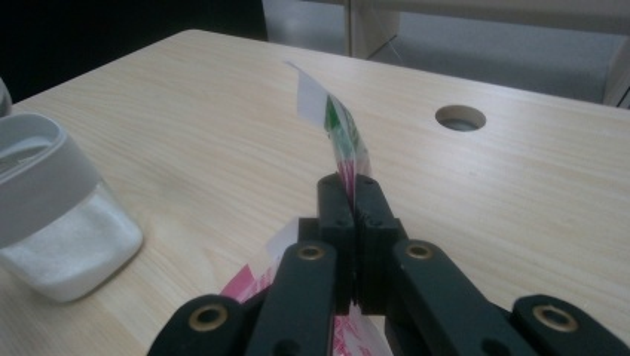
Give the range difference of the spot at column 505, row 46 relative to the thin seal at pixel column 338, row 122. Measure in cm.
169.4 cm
Does the camera see the spot at column 563, row 285 at a greater distance than the spot at column 49, row 37?
no
the spot at column 424, row 111 or the spot at column 272, row 325 nearer to camera
the spot at column 272, row 325
Need the farther of the spot at column 401, row 70 and the spot at column 225, row 227 from the camera.
the spot at column 401, row 70
Please determine how far apart the thin seal at pixel column 338, row 122 and the spot at column 401, row 70 are. Measure in cm.
34.5 cm
